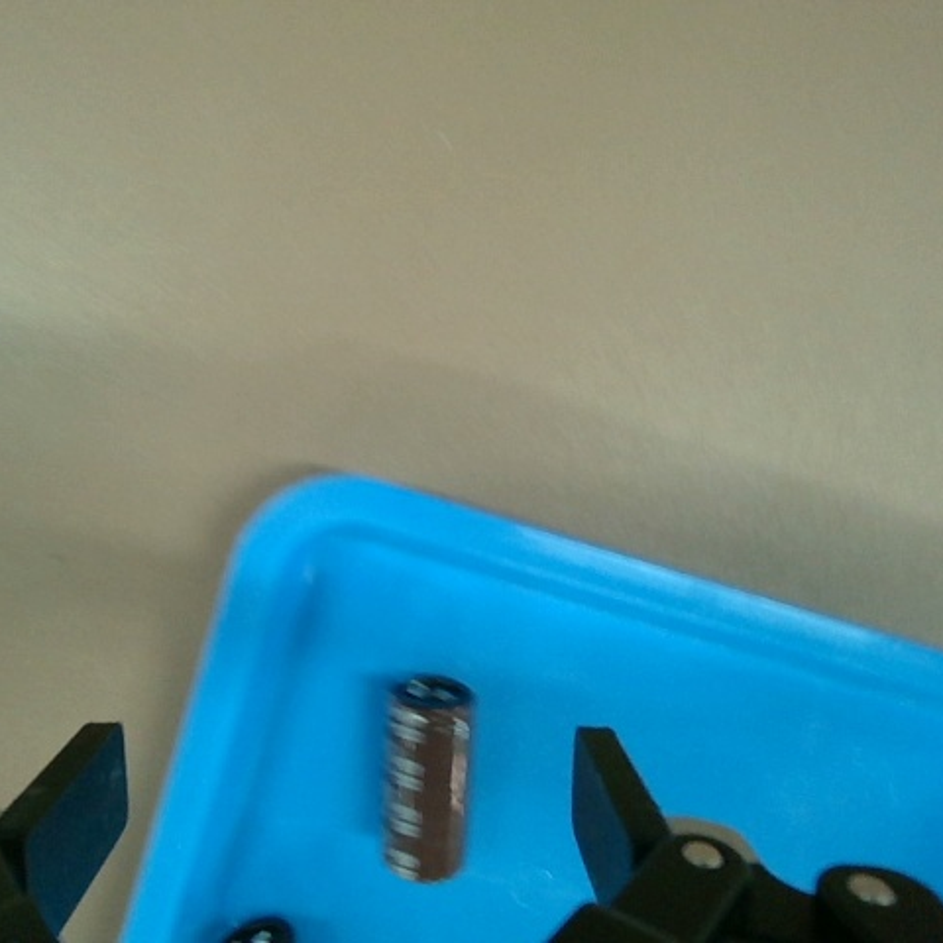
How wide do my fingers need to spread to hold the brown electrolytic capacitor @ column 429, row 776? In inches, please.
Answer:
Around 1.1 inches.
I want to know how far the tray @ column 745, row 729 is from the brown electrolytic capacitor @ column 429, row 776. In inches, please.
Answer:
Around 4.7 inches.
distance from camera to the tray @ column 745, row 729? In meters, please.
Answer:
Around 0.278 meters.
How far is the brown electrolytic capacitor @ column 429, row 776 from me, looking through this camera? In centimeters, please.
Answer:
Around 25.0 centimeters.
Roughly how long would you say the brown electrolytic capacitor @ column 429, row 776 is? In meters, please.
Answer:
Around 0.068 meters.
